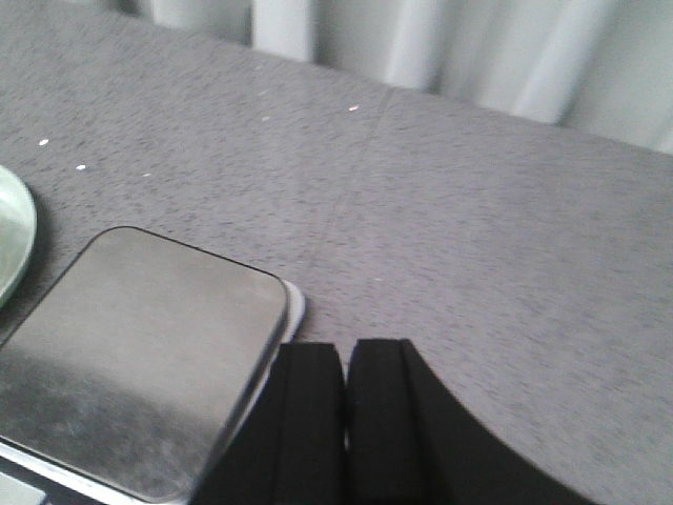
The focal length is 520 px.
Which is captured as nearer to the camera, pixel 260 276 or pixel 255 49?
pixel 260 276

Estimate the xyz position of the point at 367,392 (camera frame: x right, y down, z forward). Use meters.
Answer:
(0.006, 0.027, 0.091)

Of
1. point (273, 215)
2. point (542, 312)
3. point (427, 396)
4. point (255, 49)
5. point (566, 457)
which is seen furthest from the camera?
point (255, 49)

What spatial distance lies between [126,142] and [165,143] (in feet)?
0.105

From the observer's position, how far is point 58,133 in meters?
0.447

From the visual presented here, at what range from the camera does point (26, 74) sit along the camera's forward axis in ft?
1.616

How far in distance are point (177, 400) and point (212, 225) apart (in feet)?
0.510

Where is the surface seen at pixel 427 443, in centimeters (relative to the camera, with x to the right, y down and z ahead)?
(1.4, 2.9, 7.6)

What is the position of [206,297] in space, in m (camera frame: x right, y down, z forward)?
(-0.077, 0.034, 0.315)

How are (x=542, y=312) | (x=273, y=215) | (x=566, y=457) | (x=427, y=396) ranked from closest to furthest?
(x=427, y=396)
(x=566, y=457)
(x=542, y=312)
(x=273, y=215)

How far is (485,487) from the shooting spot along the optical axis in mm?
65

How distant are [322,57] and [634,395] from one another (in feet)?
1.365

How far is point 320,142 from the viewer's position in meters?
0.468

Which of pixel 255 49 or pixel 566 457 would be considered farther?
pixel 255 49

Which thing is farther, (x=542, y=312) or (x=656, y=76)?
(x=656, y=76)

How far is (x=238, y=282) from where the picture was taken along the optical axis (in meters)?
0.322

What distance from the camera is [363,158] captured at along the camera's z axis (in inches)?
18.11

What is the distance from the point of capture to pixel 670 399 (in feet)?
1.112

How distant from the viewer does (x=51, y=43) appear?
0.525 metres

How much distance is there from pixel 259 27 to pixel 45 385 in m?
0.416

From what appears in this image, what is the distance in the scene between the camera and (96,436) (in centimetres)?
26.3

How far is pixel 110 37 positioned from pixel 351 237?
1.142ft

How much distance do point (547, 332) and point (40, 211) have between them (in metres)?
0.380
